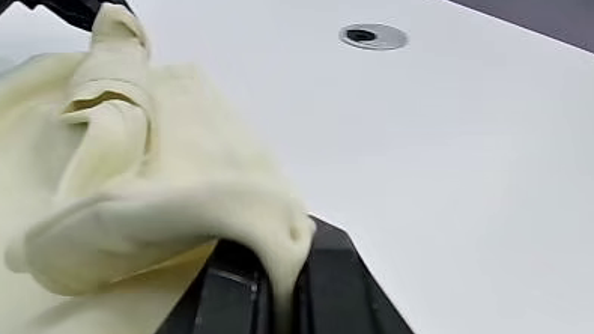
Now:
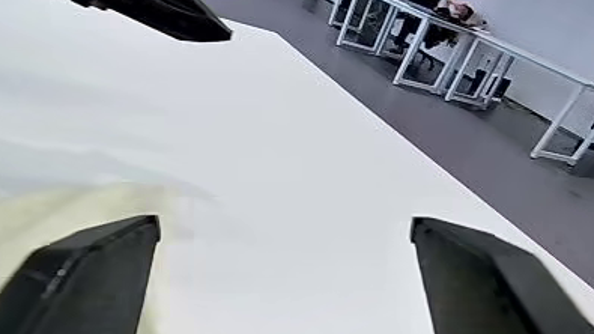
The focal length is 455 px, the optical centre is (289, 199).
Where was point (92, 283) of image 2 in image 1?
on the gripper
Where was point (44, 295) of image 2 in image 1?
on the gripper
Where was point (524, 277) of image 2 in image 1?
on the gripper
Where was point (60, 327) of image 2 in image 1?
on the gripper
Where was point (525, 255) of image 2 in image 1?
on the gripper
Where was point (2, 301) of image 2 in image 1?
on the gripper
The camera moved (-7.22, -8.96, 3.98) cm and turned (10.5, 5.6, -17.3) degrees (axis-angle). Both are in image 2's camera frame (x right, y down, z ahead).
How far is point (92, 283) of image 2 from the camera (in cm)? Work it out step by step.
Match in image 1: it moves with the camera, so can't triangulate
Depth: about 7.1 cm
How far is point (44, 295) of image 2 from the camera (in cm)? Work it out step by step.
Match in image 1: it moves with the camera, so can't triangulate
Depth: about 6.2 cm
